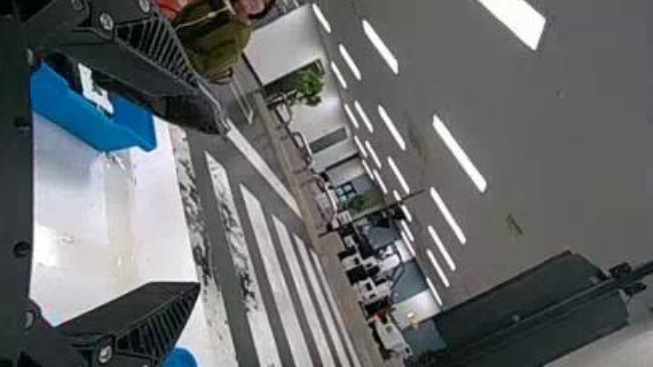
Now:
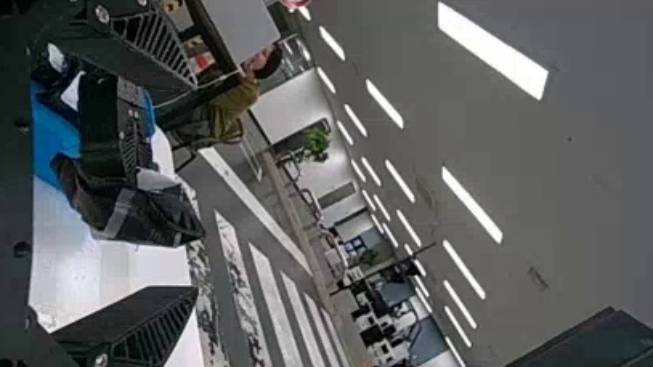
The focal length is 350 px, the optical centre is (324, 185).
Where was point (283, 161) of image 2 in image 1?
[274, 103]
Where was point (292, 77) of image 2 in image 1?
[286, 13]
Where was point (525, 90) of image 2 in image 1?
[520, 39]
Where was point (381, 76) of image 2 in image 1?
[377, 16]
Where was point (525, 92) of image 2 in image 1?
[520, 40]
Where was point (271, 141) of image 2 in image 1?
[263, 82]
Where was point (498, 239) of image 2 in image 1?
[482, 188]
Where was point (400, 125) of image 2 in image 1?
[394, 70]
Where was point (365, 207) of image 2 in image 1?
[356, 153]
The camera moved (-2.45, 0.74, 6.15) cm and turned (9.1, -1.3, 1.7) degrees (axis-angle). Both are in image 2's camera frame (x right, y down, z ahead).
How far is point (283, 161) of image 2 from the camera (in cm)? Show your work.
Match in image 1: (274, 103)
Lens distortion: small
Corrected for the turn = (274, 103) rotated by (-9.1, 1.3, -1.7) degrees = (282, 161)
Disparity in x = 282 - 283 = -1 px, too small to triangulate
Estimated depth ~ 745.4 cm
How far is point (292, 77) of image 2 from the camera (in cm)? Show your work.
Match in image 1: (286, 13)
Lens distortion: small
Corrected for the turn = (286, 13) rotated by (-9.1, 1.3, -1.7) degrees = (292, 79)
Disparity in y = 79 - 77 = 2 px, too small to triangulate
Estimated depth ~ 752.1 cm
